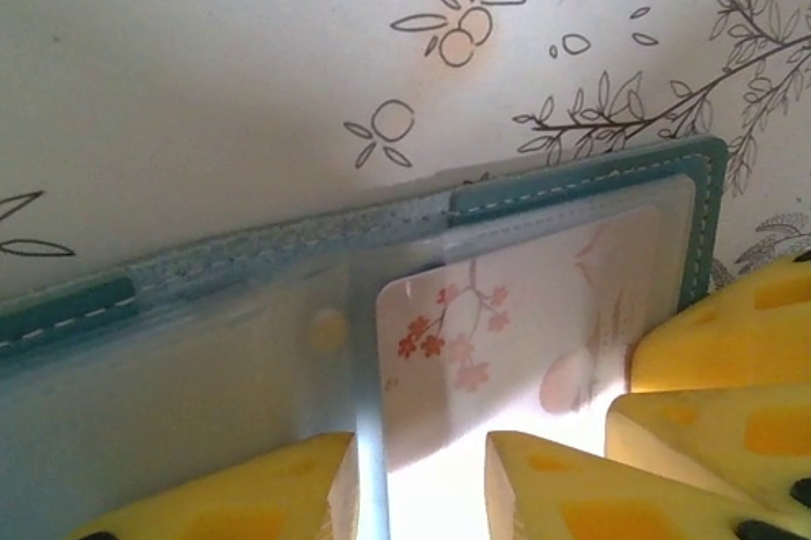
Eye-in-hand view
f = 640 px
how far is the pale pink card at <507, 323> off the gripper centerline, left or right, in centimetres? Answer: Right by 1.3 centimetres
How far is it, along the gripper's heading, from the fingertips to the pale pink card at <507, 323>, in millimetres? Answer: 16 millimetres
